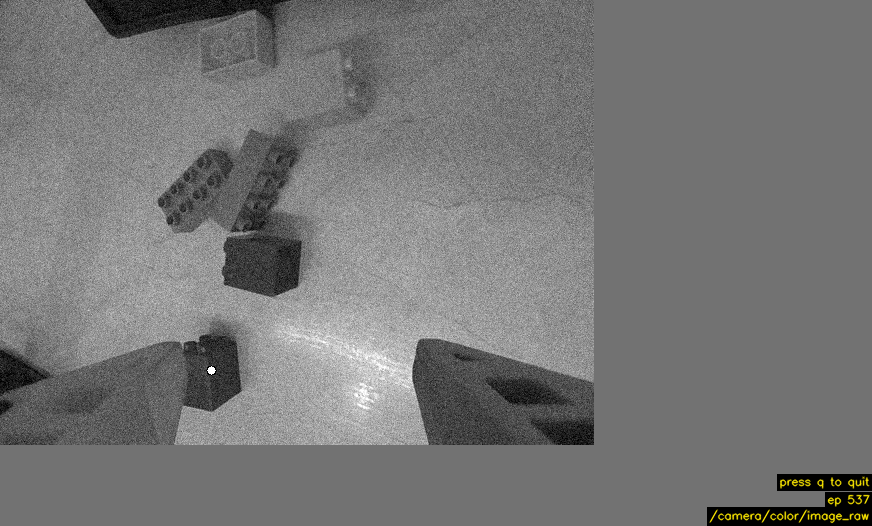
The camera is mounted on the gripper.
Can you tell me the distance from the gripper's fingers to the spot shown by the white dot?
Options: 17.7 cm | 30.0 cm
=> 17.7 cm
